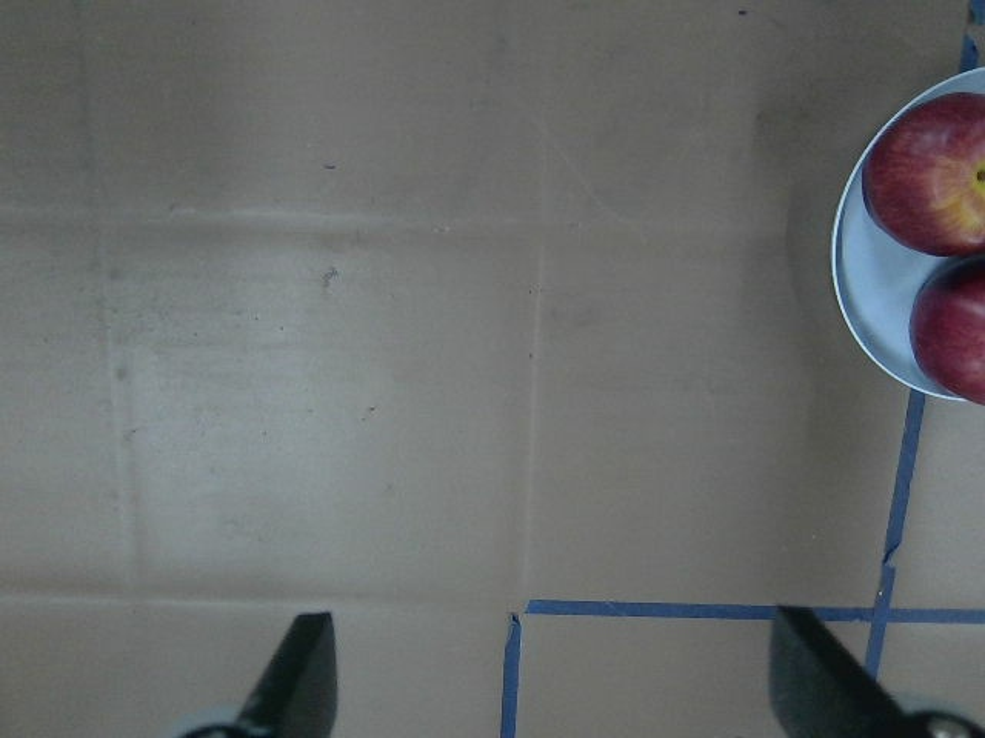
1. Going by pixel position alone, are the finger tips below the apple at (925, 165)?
Yes.
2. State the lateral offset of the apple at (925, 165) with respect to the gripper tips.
Maybe 19.0 cm to the right.
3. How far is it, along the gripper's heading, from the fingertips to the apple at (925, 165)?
Looks like 19.3 cm.
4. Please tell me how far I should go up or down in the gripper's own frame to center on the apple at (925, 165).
13.4 cm up relative to the gripper axis.
